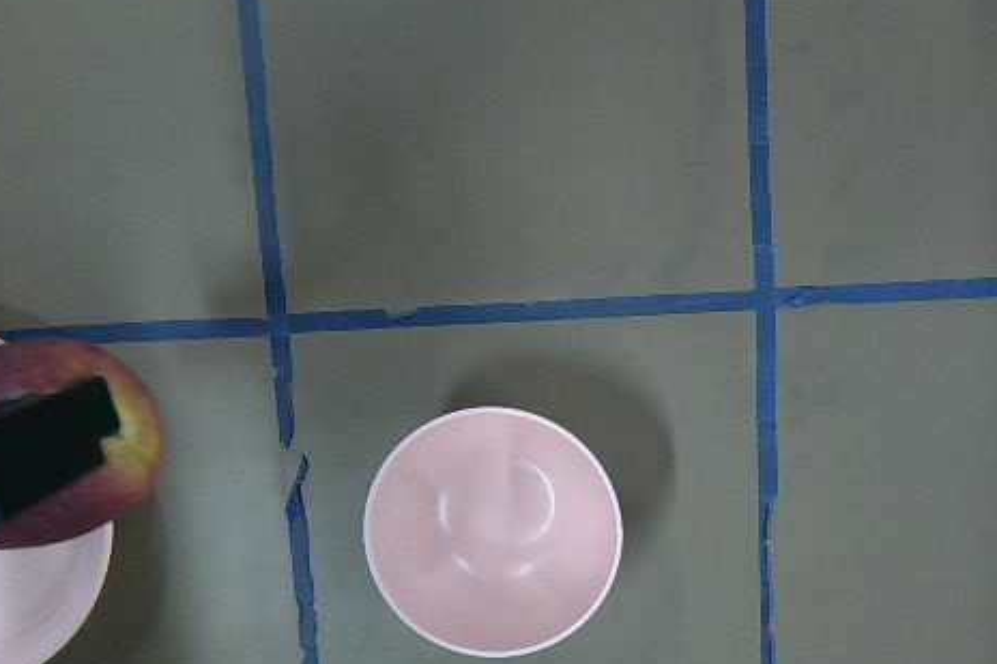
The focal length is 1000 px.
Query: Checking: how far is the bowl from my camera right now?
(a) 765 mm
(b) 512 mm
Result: b
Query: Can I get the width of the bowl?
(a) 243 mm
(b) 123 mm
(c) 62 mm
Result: b
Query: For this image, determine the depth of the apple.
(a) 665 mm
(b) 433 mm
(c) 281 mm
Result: b
